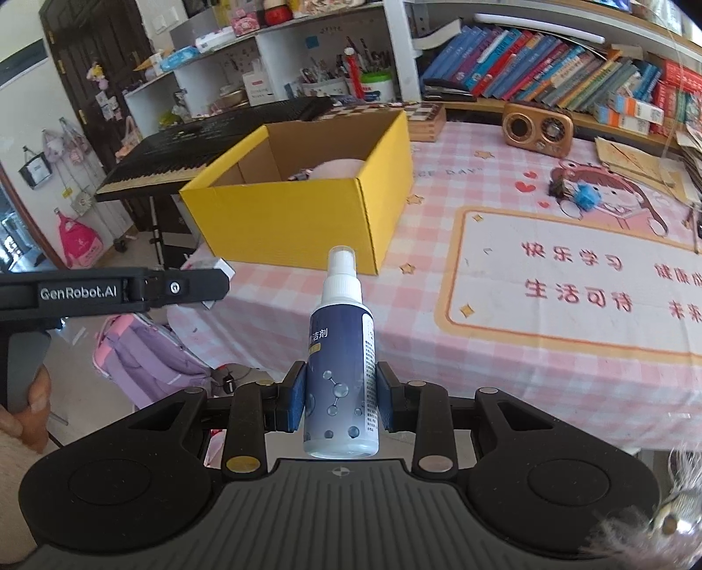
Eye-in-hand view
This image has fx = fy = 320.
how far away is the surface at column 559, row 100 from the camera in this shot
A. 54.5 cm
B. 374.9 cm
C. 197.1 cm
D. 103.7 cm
A. 54.5 cm
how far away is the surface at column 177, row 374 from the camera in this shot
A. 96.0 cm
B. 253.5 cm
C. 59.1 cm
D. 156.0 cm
A. 96.0 cm
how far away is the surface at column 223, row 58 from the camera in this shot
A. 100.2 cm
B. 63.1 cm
A. 100.2 cm
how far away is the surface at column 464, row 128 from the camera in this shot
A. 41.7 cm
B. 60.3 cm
B. 60.3 cm
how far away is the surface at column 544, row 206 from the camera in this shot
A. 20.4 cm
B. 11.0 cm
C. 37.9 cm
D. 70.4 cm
C. 37.9 cm
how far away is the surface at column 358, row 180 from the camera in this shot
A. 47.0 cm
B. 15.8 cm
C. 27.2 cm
C. 27.2 cm
